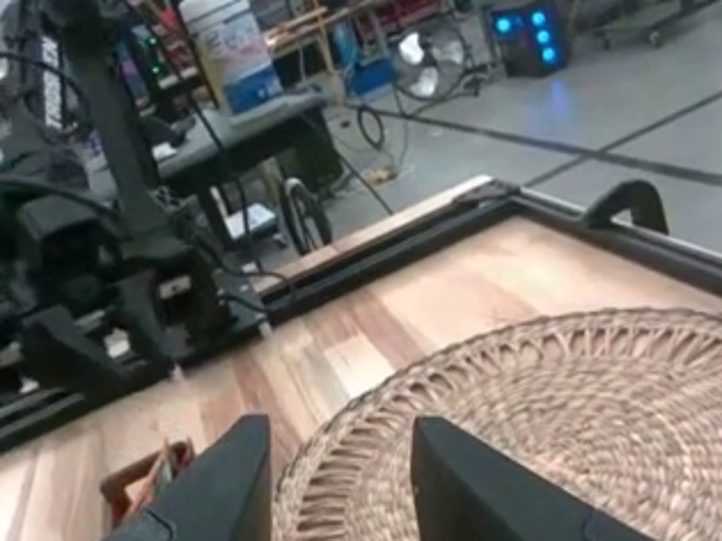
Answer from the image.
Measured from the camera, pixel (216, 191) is 121.9 centimetres away.
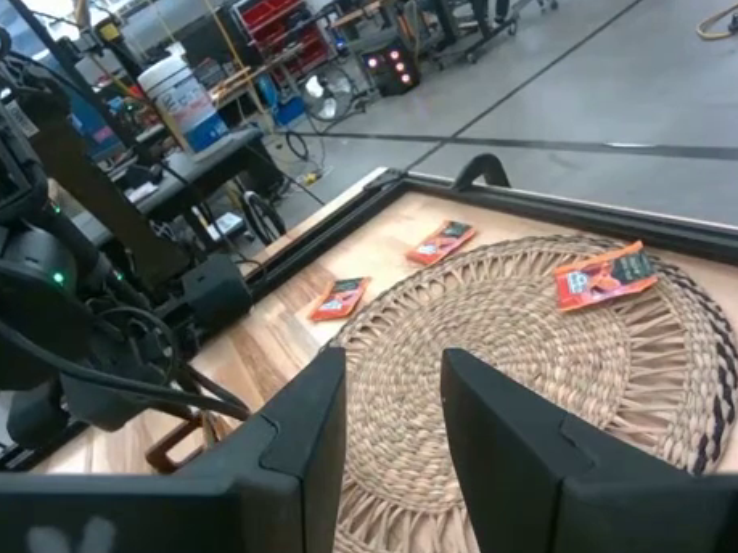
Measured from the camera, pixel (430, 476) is 37.9 centimetres away.
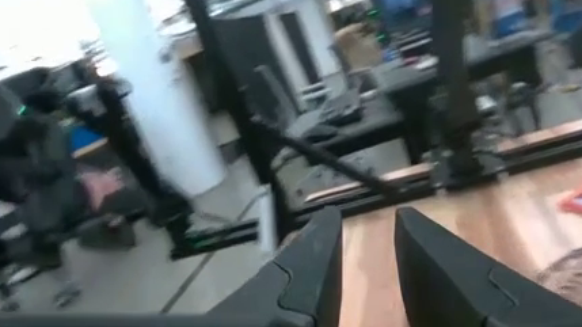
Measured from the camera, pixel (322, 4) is 487.0 centimetres away.
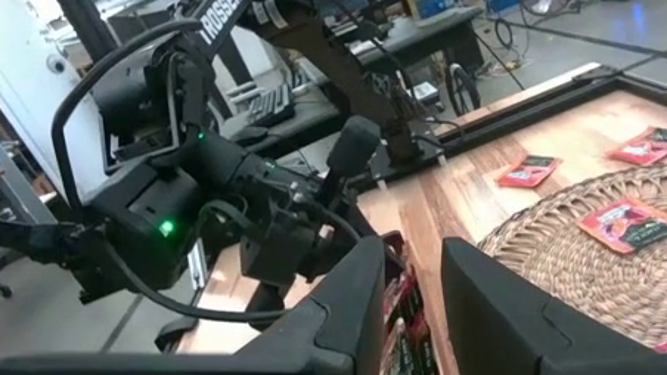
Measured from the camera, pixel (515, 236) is 51.9 centimetres away.
